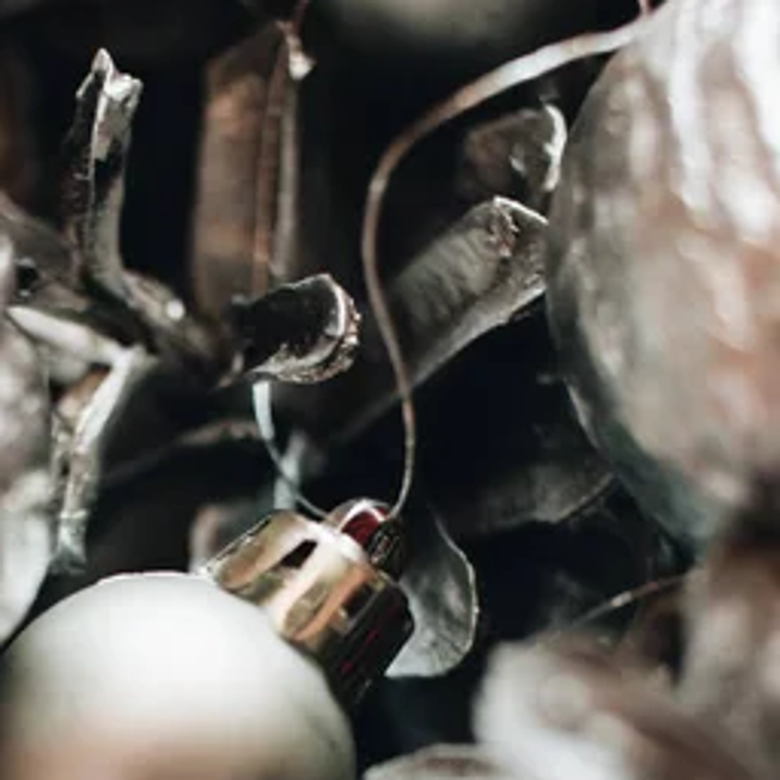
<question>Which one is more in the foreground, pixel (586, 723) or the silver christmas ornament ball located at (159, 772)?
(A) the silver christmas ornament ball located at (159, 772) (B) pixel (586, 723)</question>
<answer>B</answer>
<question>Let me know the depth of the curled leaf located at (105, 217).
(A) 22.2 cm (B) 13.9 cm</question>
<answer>A</answer>
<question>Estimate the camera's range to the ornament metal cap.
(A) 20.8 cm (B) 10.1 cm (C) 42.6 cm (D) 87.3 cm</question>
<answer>A</answer>
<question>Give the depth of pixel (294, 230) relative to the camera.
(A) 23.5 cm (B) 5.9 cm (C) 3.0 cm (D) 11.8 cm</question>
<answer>A</answer>
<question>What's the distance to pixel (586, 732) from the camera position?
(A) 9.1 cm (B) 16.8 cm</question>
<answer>B</answer>
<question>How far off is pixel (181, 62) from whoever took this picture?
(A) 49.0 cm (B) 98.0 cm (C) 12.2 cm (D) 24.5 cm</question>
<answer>D</answer>
